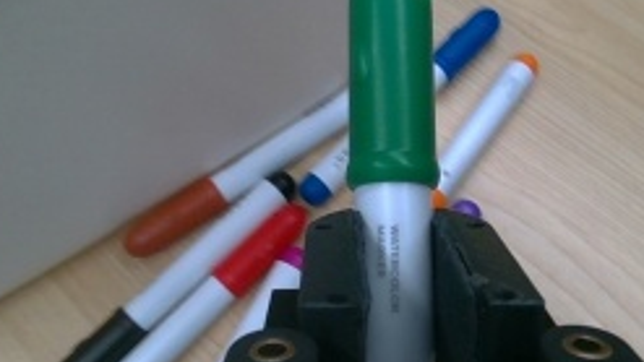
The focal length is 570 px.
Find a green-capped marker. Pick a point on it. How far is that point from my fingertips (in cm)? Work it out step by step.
Where the fingertips would meet: pixel (390, 259), depth ≈ 11.2 cm
Green-capped marker: pixel (392, 71), depth ≈ 11.5 cm
Forward = object depth − fingertip depth = 11.5 − 11.2 = 0.3 cm
Right of the fingertips ≈ 0.1 cm
Down from the fingertips ≈ -3.8 cm
Distance = √(forward² + right² + down²) = √(0.3² + 0.1² + (-3.8)²) = 3.8 cm
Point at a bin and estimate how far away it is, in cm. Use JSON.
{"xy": [29, 100], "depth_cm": 15.7}
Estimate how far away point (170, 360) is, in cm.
22.5
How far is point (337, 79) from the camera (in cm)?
25.3
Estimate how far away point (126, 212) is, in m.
0.24
